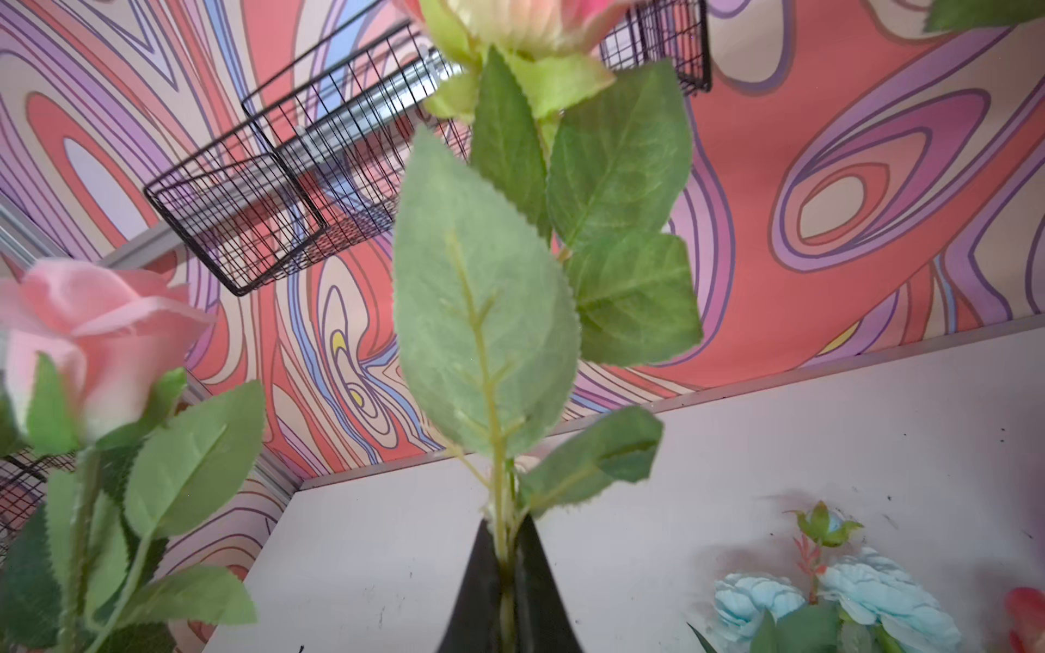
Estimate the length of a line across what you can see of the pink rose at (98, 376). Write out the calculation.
True span ≈ 5.1 cm
Edges: (92, 439), (109, 269)
Span in the image = √((109 - 92)² + (439 - 269)²) = 171 px
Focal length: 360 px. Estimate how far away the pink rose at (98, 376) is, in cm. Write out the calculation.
Distance = focal length × true span / span in the image = 360 × 5.1 / 171 = 10.7 cm
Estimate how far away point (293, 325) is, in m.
0.561
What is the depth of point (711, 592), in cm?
32.5
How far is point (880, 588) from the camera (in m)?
0.237
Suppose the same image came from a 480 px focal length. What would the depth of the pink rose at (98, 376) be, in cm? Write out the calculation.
Distance = focal length × true span / span in the image = 480 × 5.1 / 171 = 14.3 cm
